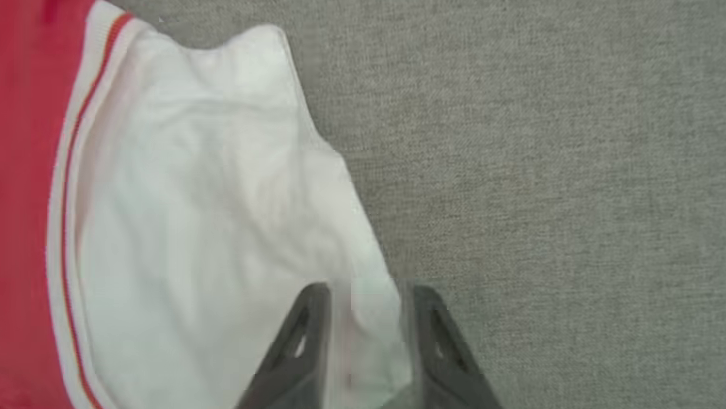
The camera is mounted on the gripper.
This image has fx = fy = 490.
(1) Distance of the spot at pixel (69,192) from the lens in cm? Tell me briefly.
Solution: Approximately 14.8 centimetres.
(2) Has the spot at pixel (146,375) got more than 28 centimetres of space between it and the camera?
Solution: No
(3) Need depth of the spot at pixel (507,248) from the camera. (Unit: cm) Tell me briefly.
Solution: Roughly 15.8 centimetres.
(4) Report the point-to-point distance between the spot at pixel (507,248) and the spot at pixel (647,345). (Unit: cm) Tell me briefly.
Solution: Straight line: 5.4 centimetres.
(5) How far is the spot at pixel (159,106) from the spot at pixel (146,375) in cm? Tell me briefly.
Solution: Best guess: 8.3 centimetres.
(6) Give me the depth of the spot at pixel (666,139). (Unit: cm) Tell me briefly.
Solution: I'd estimate 15.4 centimetres.
(7) So how far away from us is the spot at pixel (647,345) in this picture in cm? Tell me briefly.
Solution: The depth is 15.4 centimetres.
(8) Tell me how far it is between the spot at pixel (501,198) and the spot at pixel (69,192). (Unit: cm) Tell me briefly.
Solution: That's roughly 13.5 centimetres.
